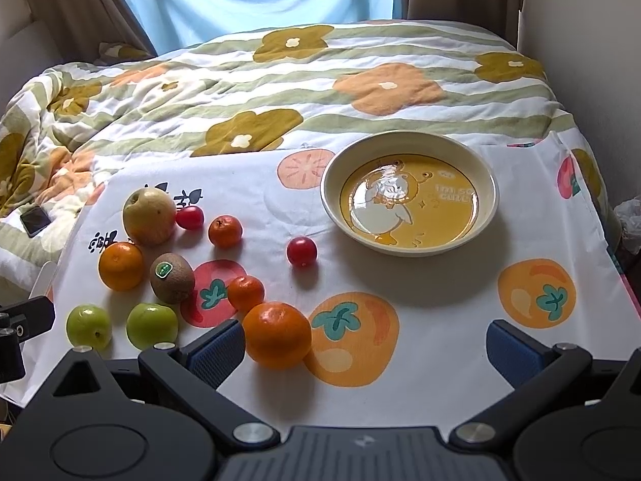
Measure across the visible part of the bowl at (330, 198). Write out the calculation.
True size ≈ 19.9 cm
Edges: (321, 194), (499, 194)
Size in pixels = 499 - 321 = 178 px
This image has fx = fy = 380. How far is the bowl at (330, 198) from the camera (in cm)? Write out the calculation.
Distance = focal length × true size / size in pixels = 380 × 19.9 / 178 = 42.5 cm
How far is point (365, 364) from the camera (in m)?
0.326
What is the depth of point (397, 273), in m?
0.387
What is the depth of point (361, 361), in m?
0.328
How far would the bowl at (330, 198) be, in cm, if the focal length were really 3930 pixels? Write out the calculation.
Distance = focal length × true size / size in pixels = 3930 × 19.9 / 178 = 439.4 cm
